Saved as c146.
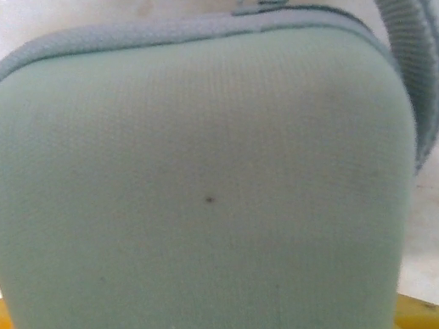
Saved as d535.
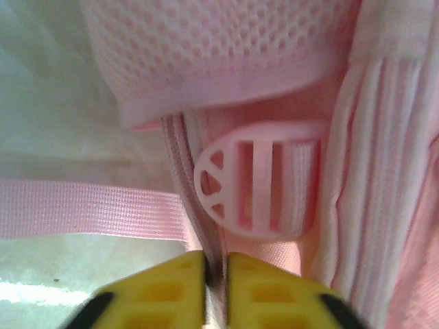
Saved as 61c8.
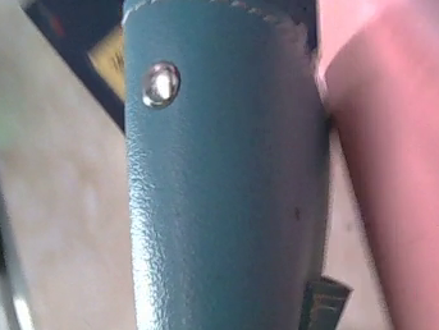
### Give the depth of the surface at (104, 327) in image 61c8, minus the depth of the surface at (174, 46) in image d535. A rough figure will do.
19 centimeters

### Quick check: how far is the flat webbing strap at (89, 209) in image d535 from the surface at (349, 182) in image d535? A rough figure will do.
12 centimeters

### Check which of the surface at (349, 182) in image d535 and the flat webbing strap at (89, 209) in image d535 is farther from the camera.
the flat webbing strap at (89, 209) in image d535

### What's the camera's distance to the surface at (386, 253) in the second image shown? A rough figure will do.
7 centimeters

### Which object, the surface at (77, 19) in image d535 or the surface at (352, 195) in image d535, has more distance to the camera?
the surface at (77, 19) in image d535

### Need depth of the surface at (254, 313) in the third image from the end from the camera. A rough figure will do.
5 centimeters

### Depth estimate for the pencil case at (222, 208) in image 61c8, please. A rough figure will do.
7 centimeters

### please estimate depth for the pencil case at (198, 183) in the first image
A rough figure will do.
5 centimeters

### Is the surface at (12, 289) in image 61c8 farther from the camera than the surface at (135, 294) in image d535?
yes

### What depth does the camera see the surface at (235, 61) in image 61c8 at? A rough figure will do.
7 centimeters

